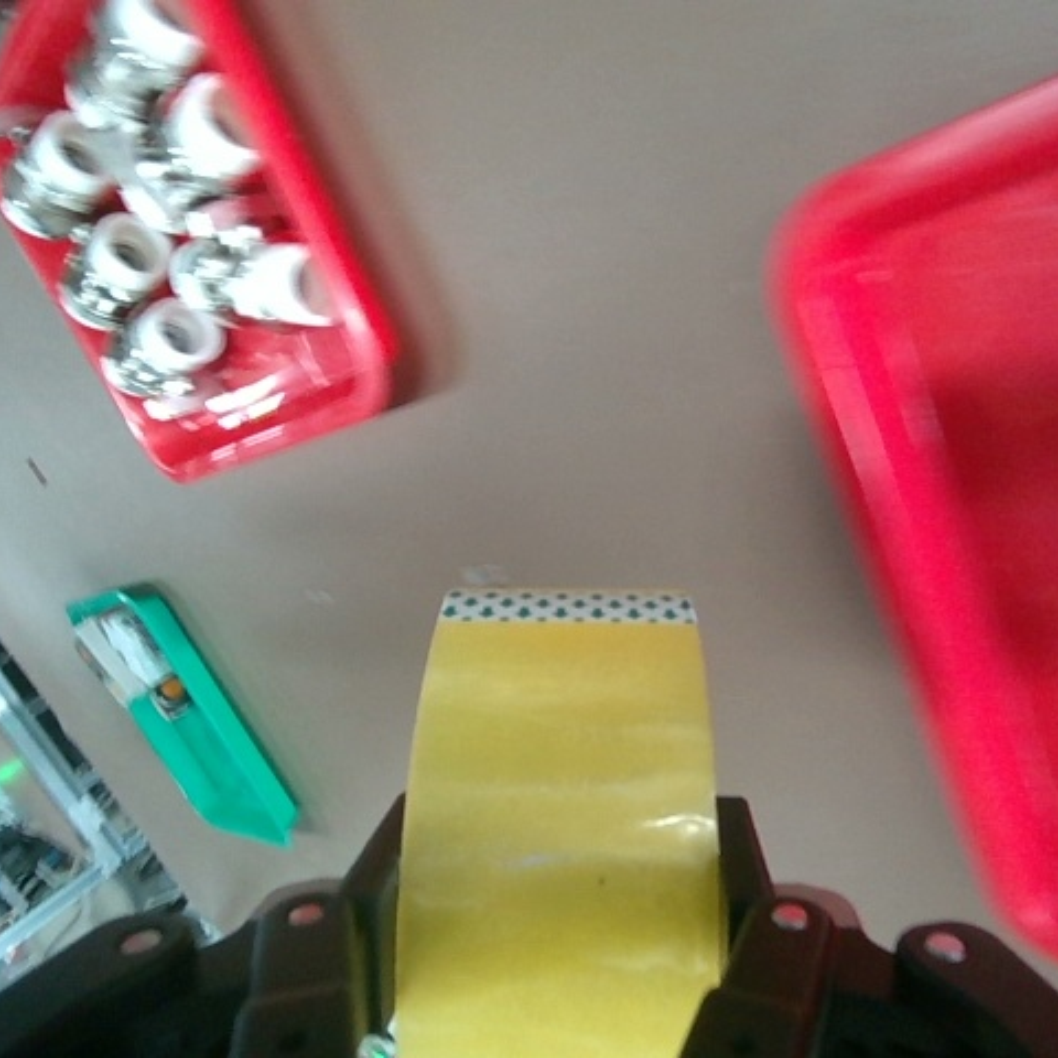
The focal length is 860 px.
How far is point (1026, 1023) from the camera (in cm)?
9.4
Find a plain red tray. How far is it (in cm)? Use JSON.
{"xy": [1056, 309], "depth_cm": 26.6}
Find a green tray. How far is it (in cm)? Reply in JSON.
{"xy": [243, 783], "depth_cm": 96.8}
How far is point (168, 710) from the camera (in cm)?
95.9
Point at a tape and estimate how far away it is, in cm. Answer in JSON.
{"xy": [563, 931], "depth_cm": 12.7}
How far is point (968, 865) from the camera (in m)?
0.403
